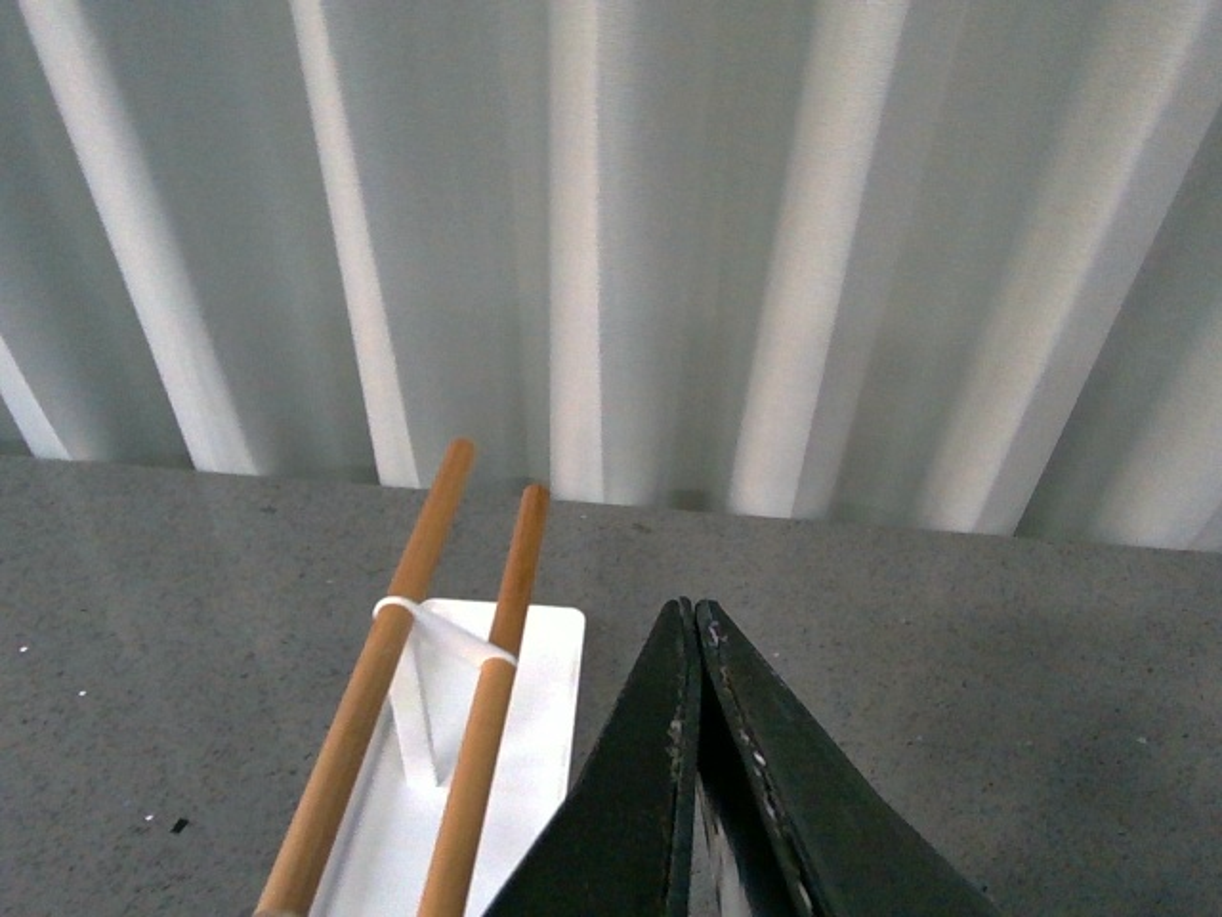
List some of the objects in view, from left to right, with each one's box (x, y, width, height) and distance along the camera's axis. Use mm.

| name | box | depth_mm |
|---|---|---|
| white curtain | [0, 0, 1222, 550] | 493 |
| wooden stick | [256, 439, 218, 478] | 206 |
| wooden stick | [418, 485, 130, 432] | 230 |

